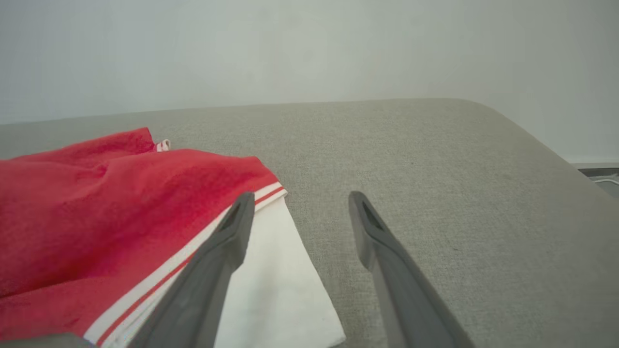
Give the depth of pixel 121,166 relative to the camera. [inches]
Pixel 121,166 sits about 6.6 inches away.

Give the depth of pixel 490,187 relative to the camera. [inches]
Roughly 8.8 inches from the viewpoint.

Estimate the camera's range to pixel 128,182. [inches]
Pixel 128,182 sits about 6.4 inches away.

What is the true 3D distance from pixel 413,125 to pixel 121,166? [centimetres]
Just about 31.9 centimetres.

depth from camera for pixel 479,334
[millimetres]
Somewhere near 134 millimetres.

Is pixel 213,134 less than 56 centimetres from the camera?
yes

